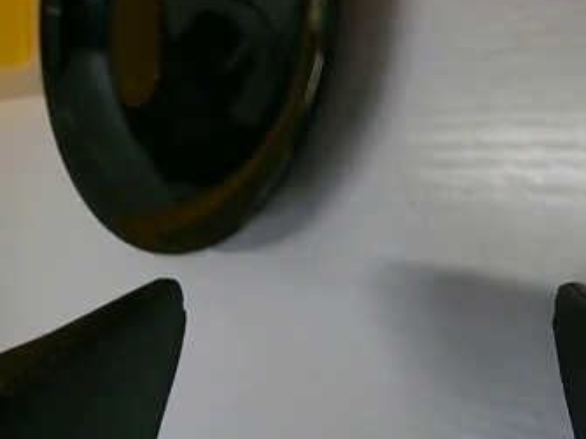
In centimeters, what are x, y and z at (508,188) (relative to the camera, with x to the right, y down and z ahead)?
(4.9, -0.7, 15.1)

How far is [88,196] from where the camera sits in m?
0.250

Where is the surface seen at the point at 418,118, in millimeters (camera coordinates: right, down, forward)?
(31, -25, 168)

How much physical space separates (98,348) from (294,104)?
0.087m

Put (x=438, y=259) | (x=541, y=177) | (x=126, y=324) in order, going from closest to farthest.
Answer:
(x=126, y=324), (x=541, y=177), (x=438, y=259)

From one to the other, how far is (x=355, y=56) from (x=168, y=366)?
0.092 metres

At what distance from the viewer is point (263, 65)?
19.8 centimetres

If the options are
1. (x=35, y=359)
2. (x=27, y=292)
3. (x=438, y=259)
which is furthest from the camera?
(x=27, y=292)

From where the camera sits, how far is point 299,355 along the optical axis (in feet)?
0.671

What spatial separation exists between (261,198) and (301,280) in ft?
0.096

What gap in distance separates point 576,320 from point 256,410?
123mm

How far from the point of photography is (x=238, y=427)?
0.228 metres

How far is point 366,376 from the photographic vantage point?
0.610 ft

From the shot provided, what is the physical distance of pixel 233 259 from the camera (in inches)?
8.83

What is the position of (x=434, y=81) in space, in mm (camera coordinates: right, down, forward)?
(35, -34, 165)

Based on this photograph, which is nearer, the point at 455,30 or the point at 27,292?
the point at 455,30

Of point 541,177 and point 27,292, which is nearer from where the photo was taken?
point 541,177

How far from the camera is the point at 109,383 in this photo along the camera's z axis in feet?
0.383

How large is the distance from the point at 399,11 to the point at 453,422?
0.340 ft

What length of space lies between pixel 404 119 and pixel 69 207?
177 mm

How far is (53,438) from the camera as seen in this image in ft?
0.325

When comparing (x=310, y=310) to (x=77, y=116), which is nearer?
(x=310, y=310)

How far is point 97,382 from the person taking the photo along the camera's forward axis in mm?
112
